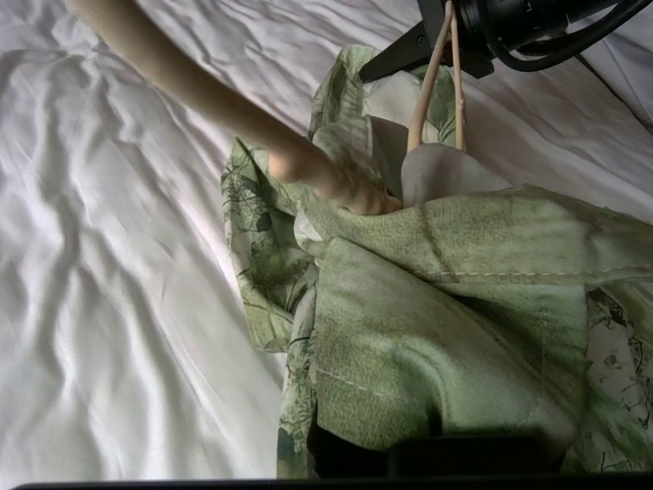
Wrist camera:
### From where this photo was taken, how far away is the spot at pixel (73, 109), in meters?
0.423 m

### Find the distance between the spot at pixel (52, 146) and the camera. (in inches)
15.7 in

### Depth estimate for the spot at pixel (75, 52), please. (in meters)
0.467 m

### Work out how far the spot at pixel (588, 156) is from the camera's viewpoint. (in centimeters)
50.5 cm

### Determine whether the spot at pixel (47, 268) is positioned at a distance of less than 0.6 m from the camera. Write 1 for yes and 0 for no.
1

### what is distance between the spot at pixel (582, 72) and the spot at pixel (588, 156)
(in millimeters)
178 mm

